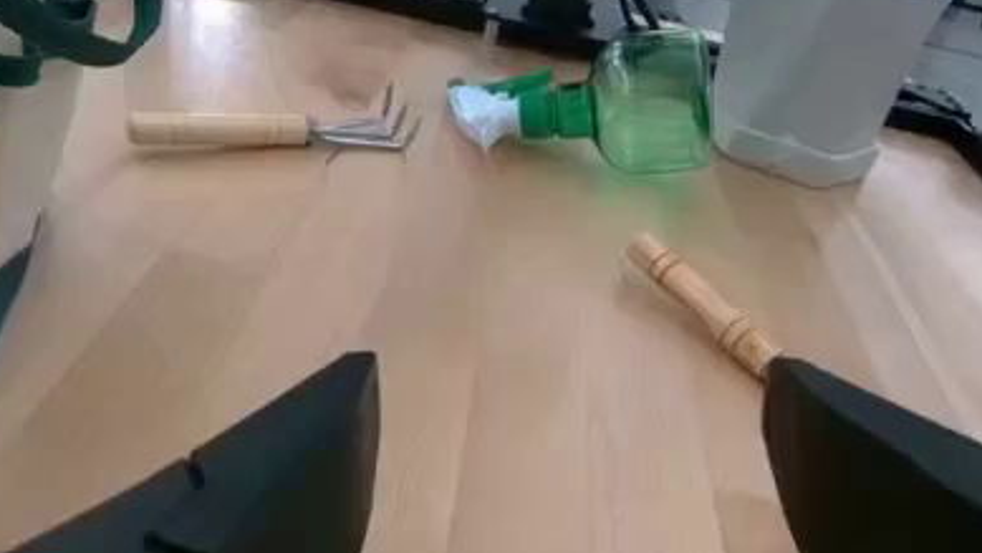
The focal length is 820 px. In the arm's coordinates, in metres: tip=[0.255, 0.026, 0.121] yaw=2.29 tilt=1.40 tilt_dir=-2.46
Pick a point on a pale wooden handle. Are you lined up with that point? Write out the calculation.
Pale wooden handle: at (162, 130)
Where the gripper would land if lowered straight down: below the picture
Error right in the picture ~ -0.163 m
Error up in the picture ~ 0.305 m
Picture right, in the arm's axes = (cos(yaw), sin(yaw)) = (cos(2.29), sin(2.29)) = (-0.659, 0.752)
Picture up, in the arm's axes = (-sin(yaw), cos(yaw)) = (-0.752, -0.659)
Move = error right * picture right + error up * picture up = -0.163 * (-0.659, 0.752) + 0.305 * (-0.752, -0.659) = (-0.122, -0.324) m
New position = tip + move = (0.255, 0.026) + (-0.122, -0.324) = (0.133, -0.298) m
Length of the move = sqrt((-0.122)**2 + (-0.324)**2) = 0.346 m
Lined up (within 0.02 m)? 0.346 >= 0.02, so no
